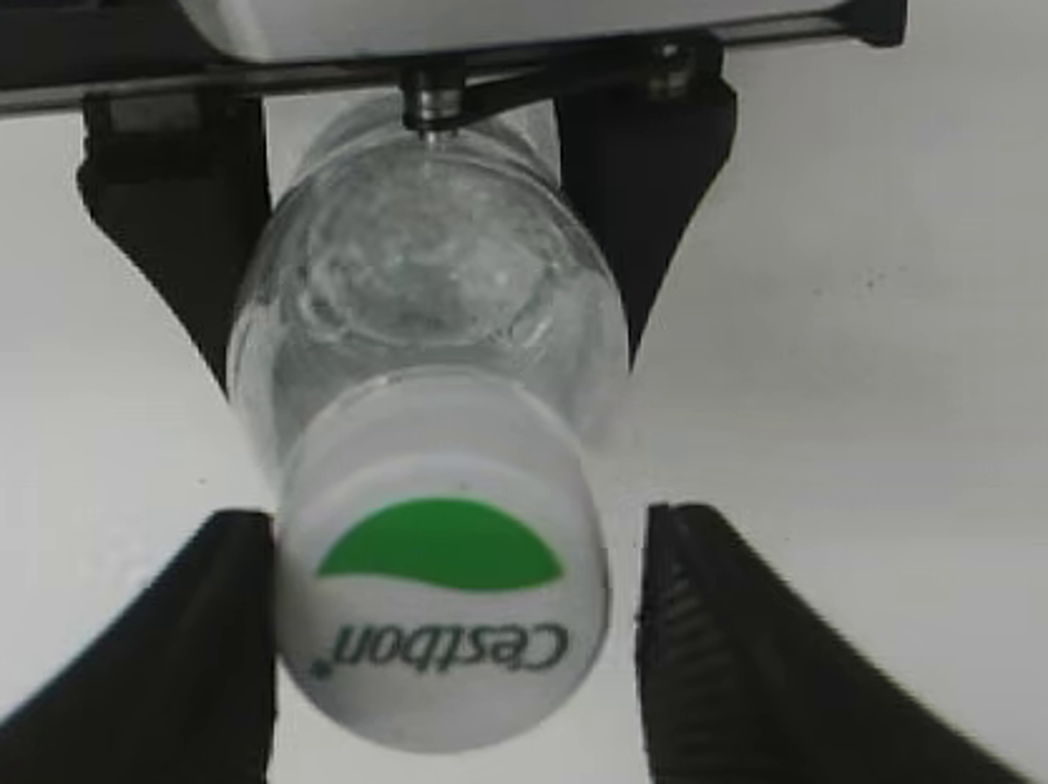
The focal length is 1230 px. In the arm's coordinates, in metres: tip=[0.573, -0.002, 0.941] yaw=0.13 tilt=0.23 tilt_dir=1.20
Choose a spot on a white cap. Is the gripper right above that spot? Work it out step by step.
White cap: pixel (441, 599)
Spot straight below the gripper: (466, 600)
Gap right in the picture ≈ -0.004 m
Gap up in the picture ≈ 0.005 m
Picture right, in the arm's axes = (cos(yaw), sin(yaw)) = (cos(0.13), sin(0.13)) = (0.992, 0.130)
Picture up, in the arm's axes = (-sin(yaw), cos(yaw)) = (-0.130, 0.992)
Move = gap right × picture right + gap up × picture up = -0.004 × (0.992, 0.130) + 0.005 × (-0.130, 0.992) = (-0.005, 0.004) m
Target = tip + move = (0.573, -0.002) + (-0.005, 0.004) = (0.568, 0.002) m
Length of the move = √((-0.005)² + 0.004²) = 0.006 m
Lined up (within 0.02 m)? 0.006 < 0.02, so yes
